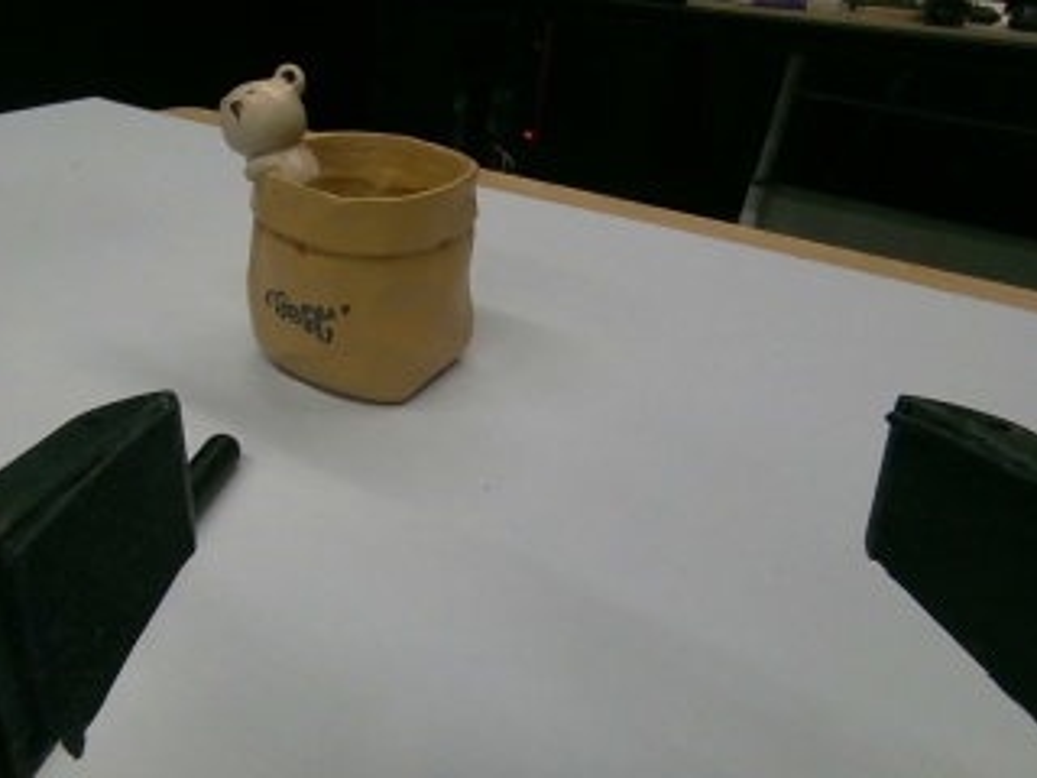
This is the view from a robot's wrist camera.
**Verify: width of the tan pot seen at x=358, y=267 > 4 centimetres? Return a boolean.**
True

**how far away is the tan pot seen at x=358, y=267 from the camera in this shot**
0.223 metres.

